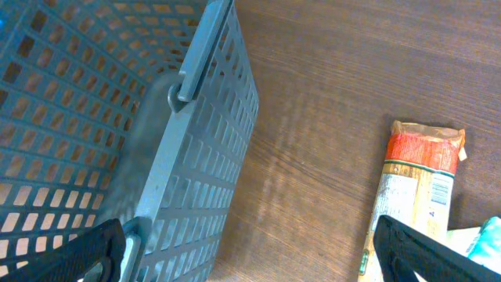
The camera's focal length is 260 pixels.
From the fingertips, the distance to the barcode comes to 0.34 metres.
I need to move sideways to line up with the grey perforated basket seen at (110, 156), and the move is 0.25 metres left.
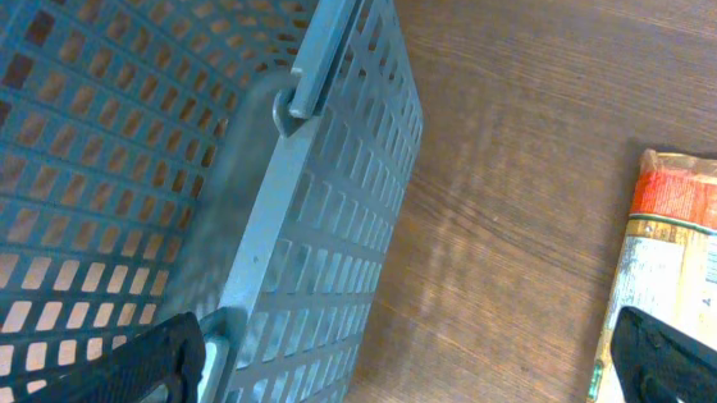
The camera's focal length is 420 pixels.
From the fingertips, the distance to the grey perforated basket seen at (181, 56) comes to 0.40 metres.
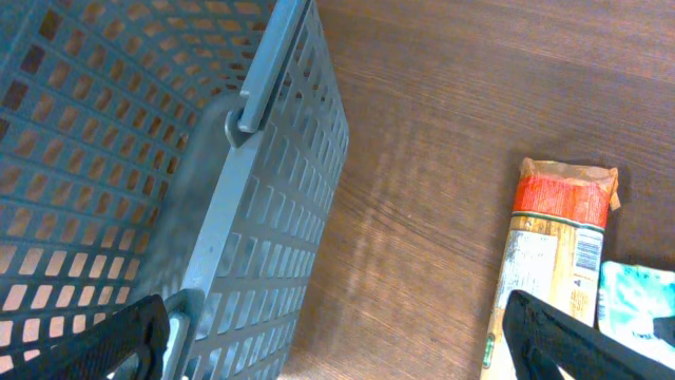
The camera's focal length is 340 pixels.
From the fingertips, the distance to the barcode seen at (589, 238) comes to 0.34 metres.
